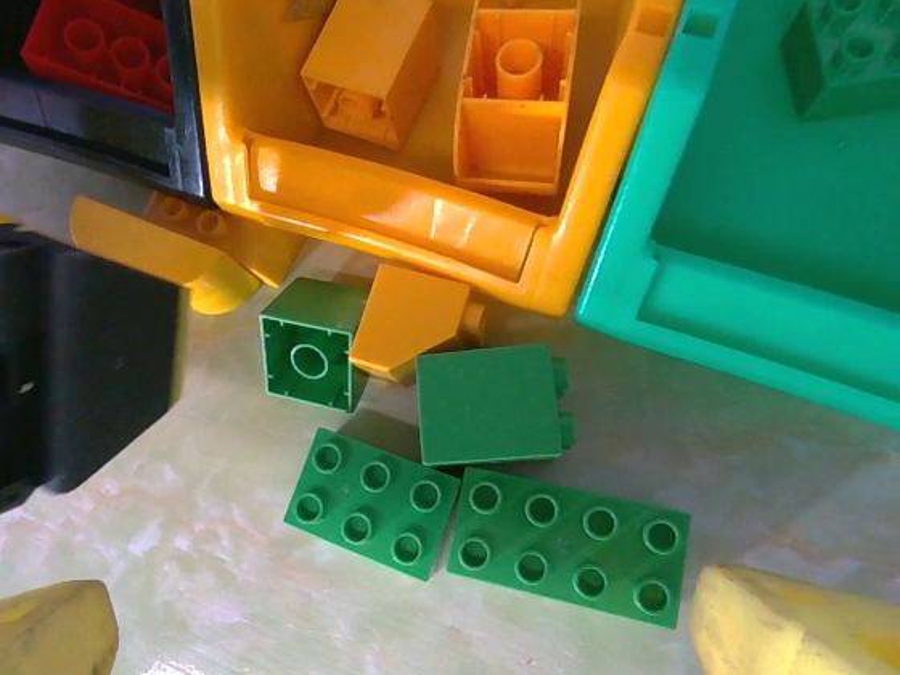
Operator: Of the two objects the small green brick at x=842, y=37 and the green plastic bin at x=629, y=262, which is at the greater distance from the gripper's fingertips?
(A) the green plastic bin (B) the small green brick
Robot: (B) the small green brick
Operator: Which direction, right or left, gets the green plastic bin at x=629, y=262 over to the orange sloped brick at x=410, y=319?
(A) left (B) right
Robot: (A) left
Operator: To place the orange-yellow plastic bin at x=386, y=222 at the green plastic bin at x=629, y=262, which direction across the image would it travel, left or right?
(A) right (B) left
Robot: (A) right
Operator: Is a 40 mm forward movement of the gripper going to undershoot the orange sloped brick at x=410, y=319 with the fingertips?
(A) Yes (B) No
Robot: (A) Yes
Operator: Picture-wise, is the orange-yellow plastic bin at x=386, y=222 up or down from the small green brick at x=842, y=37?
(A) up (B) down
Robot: (B) down
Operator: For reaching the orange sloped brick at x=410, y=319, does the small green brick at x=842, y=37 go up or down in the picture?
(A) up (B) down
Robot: (B) down
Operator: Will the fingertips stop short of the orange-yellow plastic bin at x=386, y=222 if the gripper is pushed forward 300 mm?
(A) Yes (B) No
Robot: (B) No
